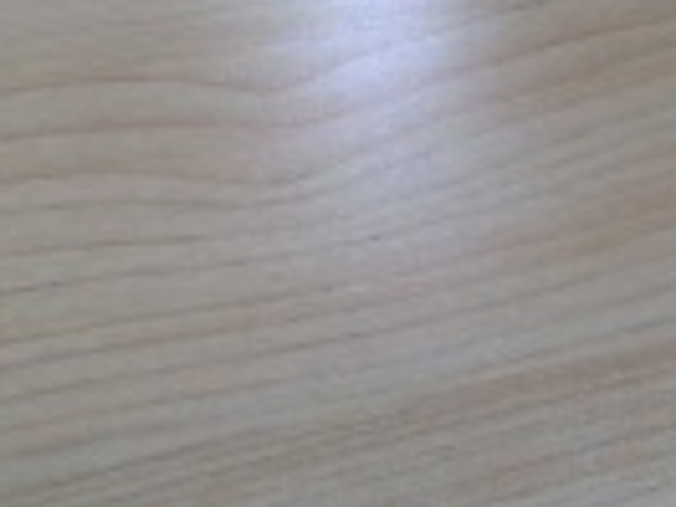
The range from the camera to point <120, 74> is 0.21m.
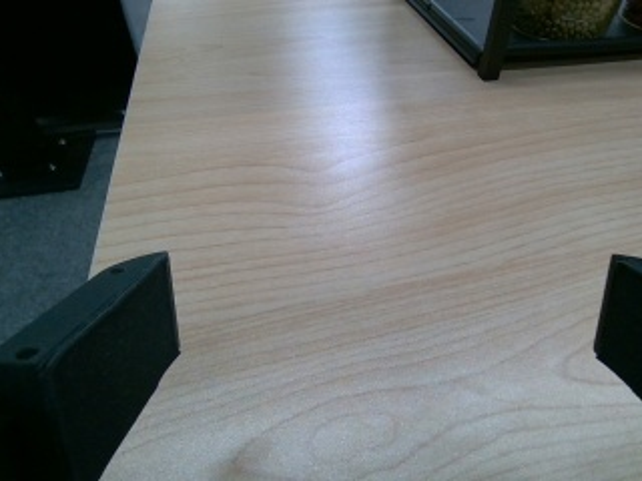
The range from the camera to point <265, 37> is 0.32m.
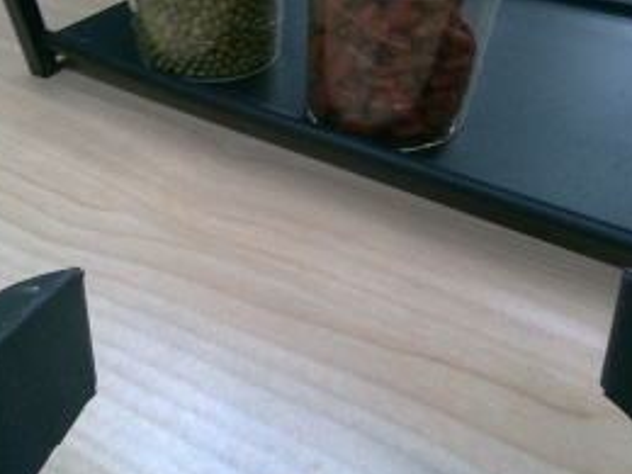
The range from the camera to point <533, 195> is 0.18m.
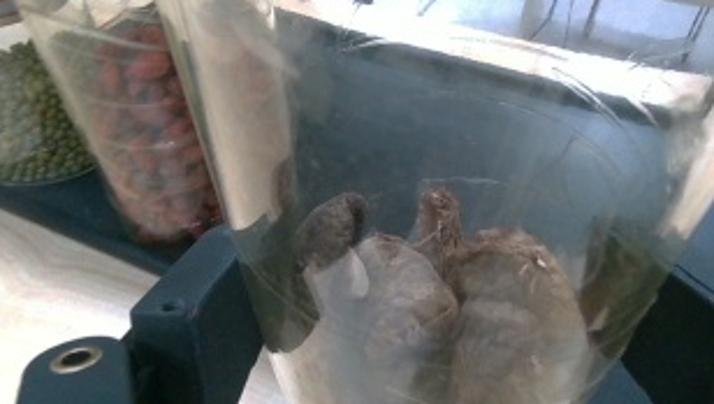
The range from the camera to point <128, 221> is 0.20m.
